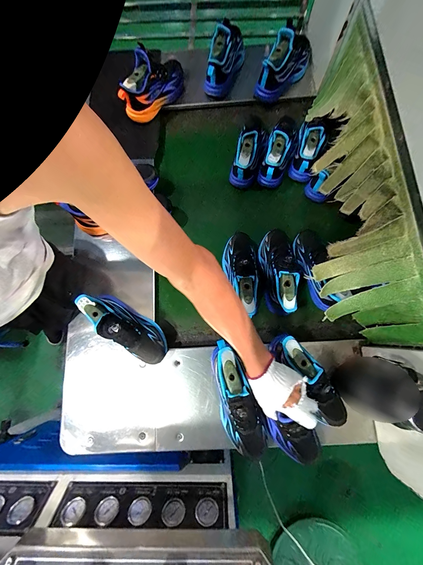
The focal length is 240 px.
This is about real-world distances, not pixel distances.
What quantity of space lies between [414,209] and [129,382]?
28.96 inches

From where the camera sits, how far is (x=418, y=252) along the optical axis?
433 millimetres

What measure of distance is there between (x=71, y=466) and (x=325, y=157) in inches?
42.60

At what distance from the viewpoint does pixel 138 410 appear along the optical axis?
60.6 centimetres

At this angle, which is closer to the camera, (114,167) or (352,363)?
(114,167)

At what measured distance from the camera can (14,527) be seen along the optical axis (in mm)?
544

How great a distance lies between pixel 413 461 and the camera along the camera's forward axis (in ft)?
1.50

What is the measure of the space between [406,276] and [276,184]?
413mm

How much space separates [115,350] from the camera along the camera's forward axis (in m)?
0.64

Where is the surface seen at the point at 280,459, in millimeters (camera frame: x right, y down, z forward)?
(366, 944, 1269)

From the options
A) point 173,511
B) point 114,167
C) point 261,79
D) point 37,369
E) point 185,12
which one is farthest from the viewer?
point 37,369

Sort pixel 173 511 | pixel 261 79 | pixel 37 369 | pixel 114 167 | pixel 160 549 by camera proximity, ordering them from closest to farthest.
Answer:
pixel 114 167 < pixel 160 549 < pixel 173 511 < pixel 261 79 < pixel 37 369

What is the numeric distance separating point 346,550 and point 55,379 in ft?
5.32

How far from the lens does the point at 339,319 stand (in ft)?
2.14

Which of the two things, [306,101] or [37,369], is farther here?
[37,369]

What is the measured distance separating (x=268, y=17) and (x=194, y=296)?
116.6cm

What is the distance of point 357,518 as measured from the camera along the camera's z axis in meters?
1.07

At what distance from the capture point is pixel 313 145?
0.65 m

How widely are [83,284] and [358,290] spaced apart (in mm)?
670

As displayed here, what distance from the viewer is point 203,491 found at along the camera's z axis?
0.60 m

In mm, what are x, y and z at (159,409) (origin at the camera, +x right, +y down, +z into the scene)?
(-131, 321, 600)

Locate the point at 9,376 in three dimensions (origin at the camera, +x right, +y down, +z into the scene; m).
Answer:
(-1.114, 0.517, 1.313)

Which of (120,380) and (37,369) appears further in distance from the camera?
(37,369)
